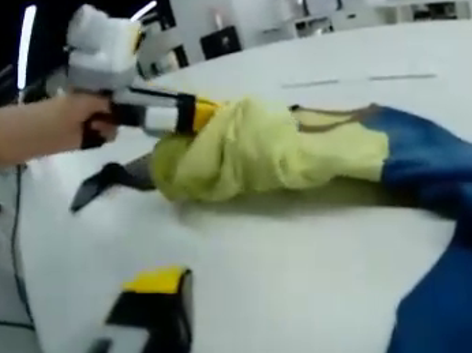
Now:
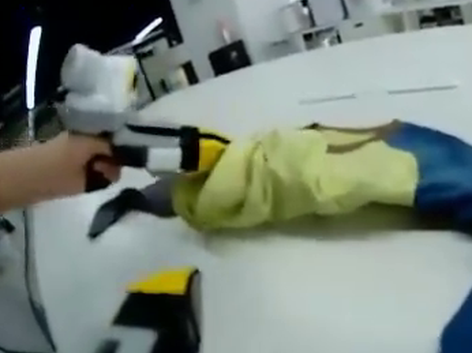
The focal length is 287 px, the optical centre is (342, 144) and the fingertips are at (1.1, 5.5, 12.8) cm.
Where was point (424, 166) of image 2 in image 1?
[395, 145]
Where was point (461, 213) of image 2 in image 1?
[426, 190]
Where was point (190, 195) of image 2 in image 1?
[169, 167]
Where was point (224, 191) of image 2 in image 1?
[200, 164]
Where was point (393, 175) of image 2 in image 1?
[363, 151]
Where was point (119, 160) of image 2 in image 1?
[117, 118]
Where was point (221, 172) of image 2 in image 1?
[197, 145]
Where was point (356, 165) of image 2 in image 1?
[327, 142]
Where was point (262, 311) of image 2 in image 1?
[228, 281]
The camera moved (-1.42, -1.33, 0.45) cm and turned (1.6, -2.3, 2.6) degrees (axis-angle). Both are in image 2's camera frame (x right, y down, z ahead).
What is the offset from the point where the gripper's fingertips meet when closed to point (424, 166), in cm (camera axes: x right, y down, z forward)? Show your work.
In image 1: (395, 145)
Lens distortion: too large to triangulate
Depth by eye ~ 25.6 cm
Right of the camera ~ 7.5 cm
Down from the camera ~ 2.0 cm
Offset = (right, down, depth) - fingertips = (7.5, 2.0, 25.6) - (1.1, 5.5, 12.8) = (6.4, -3.5, 12.8) cm
If I closed now, would that point be between the fingertips? no
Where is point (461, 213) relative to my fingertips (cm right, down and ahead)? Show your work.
In image 1: (426, 190)
Lens distortion: too large to triangulate
Depth by eye ~ 18.8 cm
Right of the camera ~ 8.5 cm
Down from the camera ~ 4.9 cm
Offset = (right, down, depth) - fingertips = (8.5, 4.9, 18.8) - (1.1, 5.5, 12.8) = (7.4, -0.6, 6.0) cm
If I closed now, would that point be between the fingertips? no
